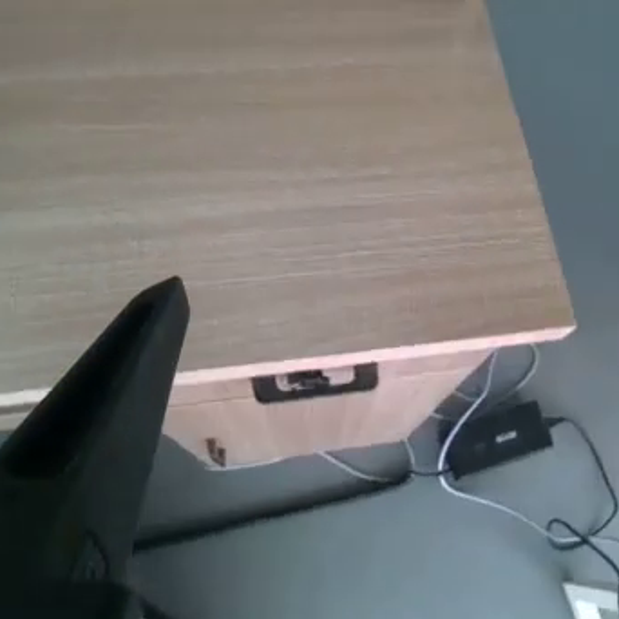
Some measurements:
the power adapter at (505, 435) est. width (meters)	0.096
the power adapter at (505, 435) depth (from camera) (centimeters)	112.5
